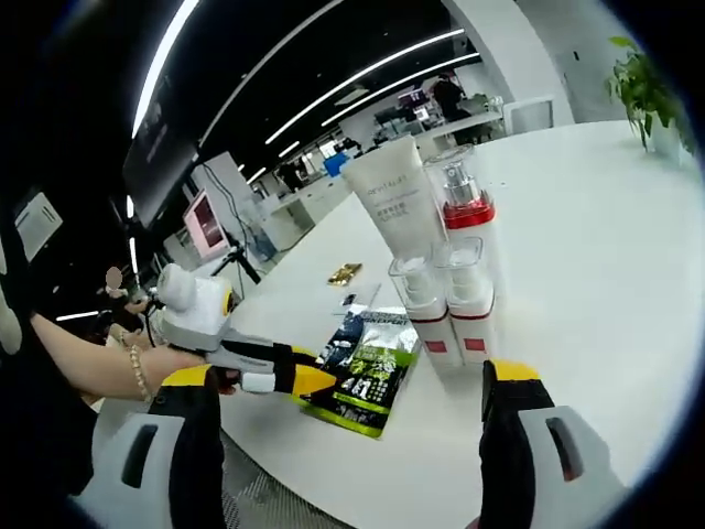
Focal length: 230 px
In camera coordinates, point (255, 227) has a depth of 149.3 in.
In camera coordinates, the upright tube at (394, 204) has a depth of 6.5 in.
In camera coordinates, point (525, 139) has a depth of 24.2 in.
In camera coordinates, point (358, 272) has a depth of 17.1 in.
